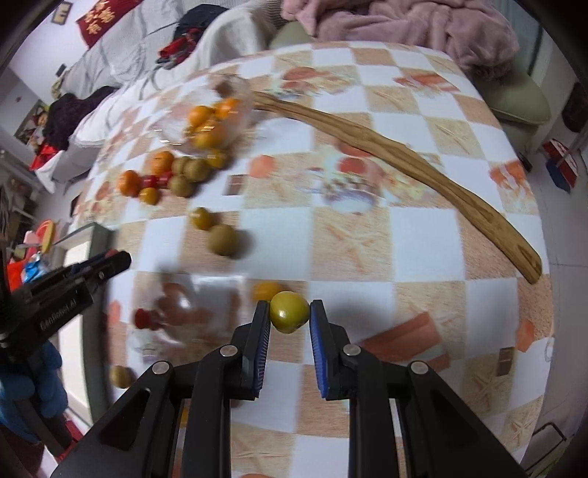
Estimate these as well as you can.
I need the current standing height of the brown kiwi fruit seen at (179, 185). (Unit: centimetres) 2.1 cm
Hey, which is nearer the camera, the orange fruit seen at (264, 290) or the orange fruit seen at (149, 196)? the orange fruit seen at (264, 290)
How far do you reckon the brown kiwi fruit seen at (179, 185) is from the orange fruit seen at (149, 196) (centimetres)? 5.6 cm
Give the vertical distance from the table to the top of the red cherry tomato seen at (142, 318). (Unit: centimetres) 1.7 cm
